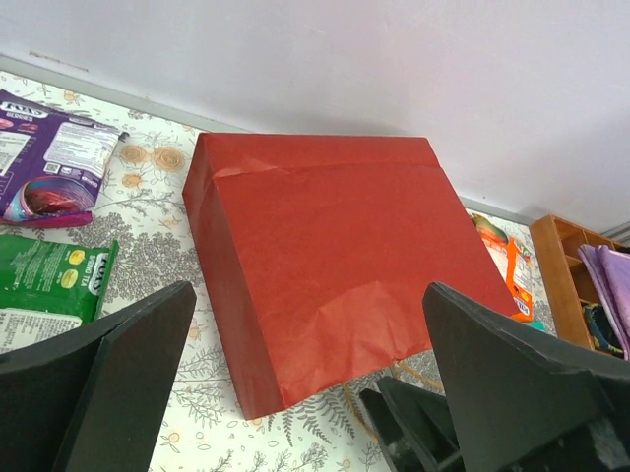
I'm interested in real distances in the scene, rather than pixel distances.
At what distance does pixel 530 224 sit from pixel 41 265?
79.3 centimetres

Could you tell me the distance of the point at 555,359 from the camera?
0.249 ft

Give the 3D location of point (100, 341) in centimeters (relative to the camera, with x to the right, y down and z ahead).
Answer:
(-5.0, 2.3, 8.8)

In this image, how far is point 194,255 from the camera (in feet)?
1.420

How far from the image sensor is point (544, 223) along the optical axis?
720 mm

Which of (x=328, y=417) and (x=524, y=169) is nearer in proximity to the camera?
(x=328, y=417)

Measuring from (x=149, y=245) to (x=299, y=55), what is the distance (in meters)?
0.285

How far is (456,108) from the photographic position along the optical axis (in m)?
0.537

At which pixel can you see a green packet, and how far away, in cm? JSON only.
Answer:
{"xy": [49, 285], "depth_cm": 33.3}

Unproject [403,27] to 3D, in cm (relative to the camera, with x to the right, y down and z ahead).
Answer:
(9.7, -24.4, 43.2)

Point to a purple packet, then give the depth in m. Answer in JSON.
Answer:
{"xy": [49, 157], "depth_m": 0.385}

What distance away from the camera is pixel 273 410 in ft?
0.980

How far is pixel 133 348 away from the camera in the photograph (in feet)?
0.330

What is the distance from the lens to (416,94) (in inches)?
20.27

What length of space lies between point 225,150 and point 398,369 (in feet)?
1.074

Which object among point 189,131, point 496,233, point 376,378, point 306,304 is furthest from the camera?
point 496,233

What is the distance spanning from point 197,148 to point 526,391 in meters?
0.368

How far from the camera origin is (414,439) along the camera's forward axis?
0.985ft
